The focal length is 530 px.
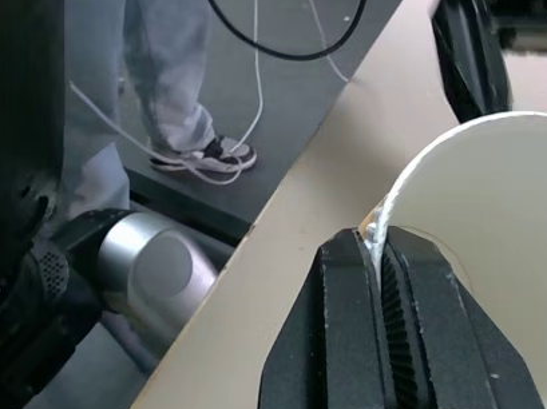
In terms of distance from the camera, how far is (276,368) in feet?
0.211

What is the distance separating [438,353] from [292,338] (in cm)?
1.8

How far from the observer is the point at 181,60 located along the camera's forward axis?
3.259 feet

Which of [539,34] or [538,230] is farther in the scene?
[539,34]

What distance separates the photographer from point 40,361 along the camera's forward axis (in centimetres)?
41.4

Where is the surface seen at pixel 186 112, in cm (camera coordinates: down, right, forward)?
(-19.0, -17.8, 110.5)

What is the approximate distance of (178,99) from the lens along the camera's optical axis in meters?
1.061

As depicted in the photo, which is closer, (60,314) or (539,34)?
(539,34)

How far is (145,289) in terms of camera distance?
440mm

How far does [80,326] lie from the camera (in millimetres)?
437

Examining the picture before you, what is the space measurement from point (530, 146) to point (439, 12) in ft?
0.352

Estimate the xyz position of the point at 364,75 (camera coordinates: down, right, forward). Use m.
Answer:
(-0.106, 0.075, 0.427)

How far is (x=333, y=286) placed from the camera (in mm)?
71

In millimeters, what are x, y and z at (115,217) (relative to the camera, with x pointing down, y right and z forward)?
(11, -136, 469)

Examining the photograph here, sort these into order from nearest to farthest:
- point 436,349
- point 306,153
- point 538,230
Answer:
point 436,349
point 538,230
point 306,153

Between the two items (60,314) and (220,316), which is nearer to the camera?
(220,316)

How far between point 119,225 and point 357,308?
1.355 feet

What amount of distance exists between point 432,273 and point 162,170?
1.188 meters

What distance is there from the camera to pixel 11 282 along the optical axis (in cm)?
35.8

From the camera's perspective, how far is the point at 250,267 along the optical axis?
32.4cm

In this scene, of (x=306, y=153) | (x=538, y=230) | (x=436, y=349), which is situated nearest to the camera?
(x=436, y=349)

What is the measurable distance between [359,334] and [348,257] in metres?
0.015

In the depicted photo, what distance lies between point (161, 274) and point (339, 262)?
0.390m
